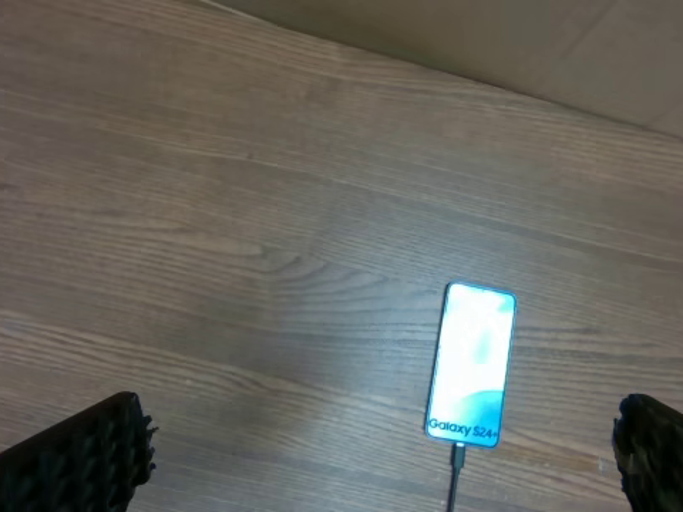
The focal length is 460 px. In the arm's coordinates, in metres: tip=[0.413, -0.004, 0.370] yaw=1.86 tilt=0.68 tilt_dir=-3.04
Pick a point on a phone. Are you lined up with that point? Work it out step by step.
Phone: pixel (480, 307)
Spot straight below the gripper: (312, 369)
Error right in the image ≈ 0.172 m
Error up in the image ≈ 0.064 m
Image right, in the arm's axes = (cos(yaw), sin(yaw)) = (cos(1.86), sin(1.86)) = (-0.285, 0.958)
Image up, in the arm's axes = (-sin(yaw), cos(yaw)) = (-0.958, -0.285)
Move = error right * image right + error up * image up = 0.172 * (-0.285, 0.958) + 0.064 * (-0.958, -0.285) = (-0.110, 0.147) m
Target = tip + move = (0.413, -0.004) + (-0.110, 0.147) = (0.303, 0.143) m
Length of the move = sqrt((-0.110)^2 + 0.147^2) = 0.184 m
Lined up (within 0.02 m)? 0.184 >= 0.02, so no
